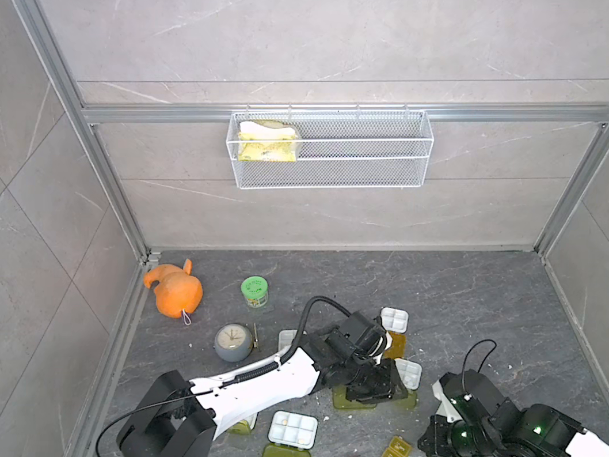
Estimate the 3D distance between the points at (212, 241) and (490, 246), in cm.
83.1
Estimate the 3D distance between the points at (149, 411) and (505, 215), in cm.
106.2
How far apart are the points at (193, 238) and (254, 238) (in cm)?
17.9
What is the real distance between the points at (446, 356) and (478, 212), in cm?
43.1
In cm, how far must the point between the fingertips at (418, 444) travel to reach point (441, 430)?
10.4
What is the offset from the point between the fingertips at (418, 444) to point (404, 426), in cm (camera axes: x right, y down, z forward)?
-0.1, 0.8, 12.5
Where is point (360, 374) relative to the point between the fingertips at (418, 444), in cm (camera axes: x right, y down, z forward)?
-11.3, -14.3, -7.1
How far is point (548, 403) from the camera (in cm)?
93.2
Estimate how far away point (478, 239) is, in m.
1.245
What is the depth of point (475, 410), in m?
0.599
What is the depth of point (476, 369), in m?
0.988
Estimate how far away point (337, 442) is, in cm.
87.9
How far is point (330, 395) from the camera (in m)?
0.941
